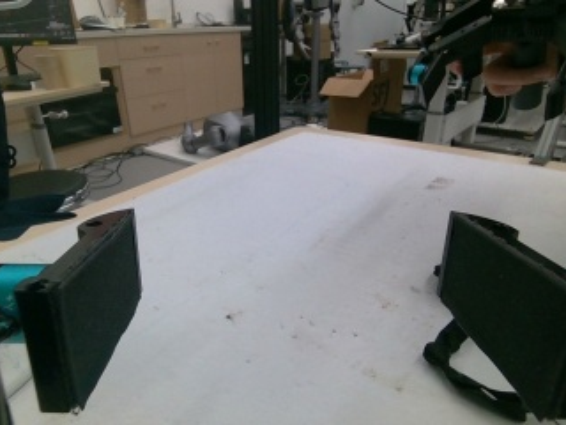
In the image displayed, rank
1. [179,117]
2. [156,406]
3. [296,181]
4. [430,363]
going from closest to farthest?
[156,406] < [430,363] < [296,181] < [179,117]

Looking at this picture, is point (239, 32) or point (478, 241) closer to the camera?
point (478, 241)

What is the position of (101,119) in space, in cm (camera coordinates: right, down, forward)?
(-130.8, -67.0, 266.0)

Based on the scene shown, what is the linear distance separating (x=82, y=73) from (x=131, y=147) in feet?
4.609

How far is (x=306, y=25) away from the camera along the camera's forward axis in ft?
11.936

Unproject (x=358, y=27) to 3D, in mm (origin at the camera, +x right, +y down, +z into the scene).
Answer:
(927, -2309, 4866)

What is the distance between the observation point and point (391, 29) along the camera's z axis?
5375mm

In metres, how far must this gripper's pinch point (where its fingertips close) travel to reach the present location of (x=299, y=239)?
0.265

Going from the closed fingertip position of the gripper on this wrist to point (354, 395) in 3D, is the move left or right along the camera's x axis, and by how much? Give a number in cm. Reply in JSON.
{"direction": "right", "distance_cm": 4.0}

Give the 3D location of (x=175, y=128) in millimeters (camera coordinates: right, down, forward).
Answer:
(-898, -702, 3146)

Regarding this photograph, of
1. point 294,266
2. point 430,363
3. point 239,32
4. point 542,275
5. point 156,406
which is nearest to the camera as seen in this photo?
point 542,275

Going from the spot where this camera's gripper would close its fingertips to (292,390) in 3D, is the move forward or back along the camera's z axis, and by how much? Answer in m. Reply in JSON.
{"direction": "forward", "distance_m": 0.108}

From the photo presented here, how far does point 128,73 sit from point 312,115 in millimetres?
1669

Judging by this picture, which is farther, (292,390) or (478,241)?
(292,390)

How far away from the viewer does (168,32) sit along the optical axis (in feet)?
9.498

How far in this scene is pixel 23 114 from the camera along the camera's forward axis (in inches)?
68.02

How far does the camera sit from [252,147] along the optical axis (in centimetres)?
72.9

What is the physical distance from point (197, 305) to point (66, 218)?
0.369 feet

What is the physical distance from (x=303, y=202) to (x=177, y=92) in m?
2.943

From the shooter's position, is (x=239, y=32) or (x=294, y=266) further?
(x=239, y=32)

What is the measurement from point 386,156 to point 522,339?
56.0 cm

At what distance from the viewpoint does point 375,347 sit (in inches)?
9.94

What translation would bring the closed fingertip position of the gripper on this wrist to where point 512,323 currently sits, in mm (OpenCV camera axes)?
(43, 14, -38)

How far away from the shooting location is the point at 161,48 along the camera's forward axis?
2877 millimetres

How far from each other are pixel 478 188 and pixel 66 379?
51.7 centimetres

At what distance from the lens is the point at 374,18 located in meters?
5.026

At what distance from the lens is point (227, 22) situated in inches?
144.34
